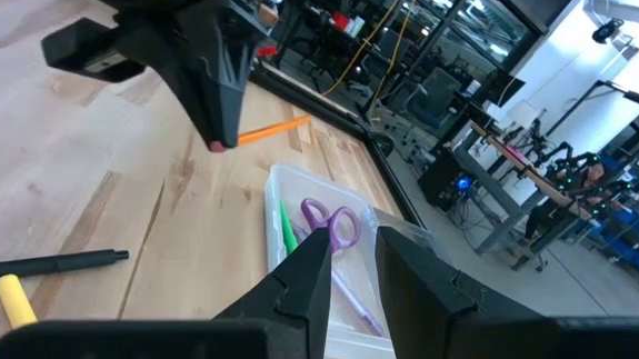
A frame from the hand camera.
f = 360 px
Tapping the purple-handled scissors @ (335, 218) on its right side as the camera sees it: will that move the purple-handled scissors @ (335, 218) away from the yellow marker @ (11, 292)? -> no
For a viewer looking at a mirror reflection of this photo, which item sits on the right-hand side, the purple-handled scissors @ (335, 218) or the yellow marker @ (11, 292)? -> the yellow marker
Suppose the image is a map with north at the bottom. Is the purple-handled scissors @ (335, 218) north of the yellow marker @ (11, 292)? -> no
